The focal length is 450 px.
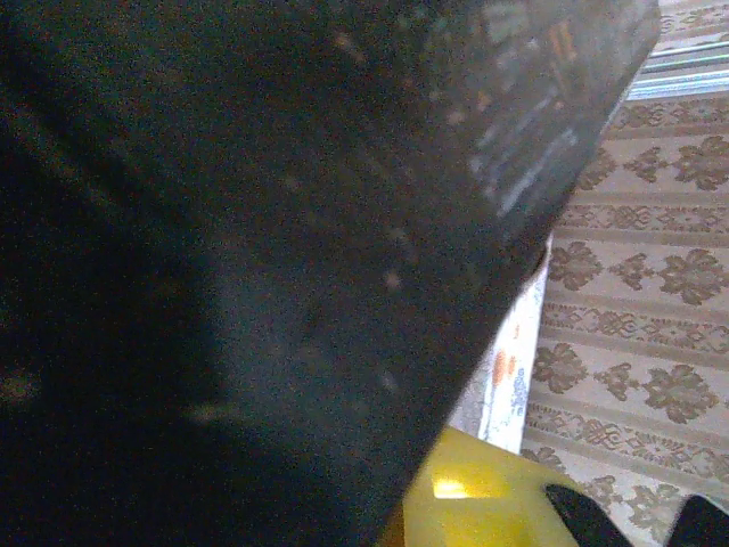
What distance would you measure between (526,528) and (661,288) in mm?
600

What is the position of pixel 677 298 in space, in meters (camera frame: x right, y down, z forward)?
(0.377, 0.029, 0.536)

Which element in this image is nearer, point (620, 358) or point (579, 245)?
point (620, 358)

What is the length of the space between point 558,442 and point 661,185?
14.17 inches

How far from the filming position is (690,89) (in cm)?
55.5

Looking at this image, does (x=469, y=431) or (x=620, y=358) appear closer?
(x=469, y=431)

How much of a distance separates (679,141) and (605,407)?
1.154 ft

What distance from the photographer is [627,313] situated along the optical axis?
0.563 m

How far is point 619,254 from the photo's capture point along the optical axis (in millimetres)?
579

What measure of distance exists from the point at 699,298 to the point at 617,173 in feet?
0.617

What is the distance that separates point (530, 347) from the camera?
0.544 metres

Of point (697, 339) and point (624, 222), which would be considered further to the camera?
point (624, 222)

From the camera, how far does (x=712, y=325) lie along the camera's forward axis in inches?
20.23

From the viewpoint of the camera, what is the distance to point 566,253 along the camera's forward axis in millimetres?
615

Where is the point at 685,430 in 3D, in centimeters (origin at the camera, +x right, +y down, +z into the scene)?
(36.9, 18.2, 51.2)

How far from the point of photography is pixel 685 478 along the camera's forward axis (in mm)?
506

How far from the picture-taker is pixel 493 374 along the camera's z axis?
17.33 inches
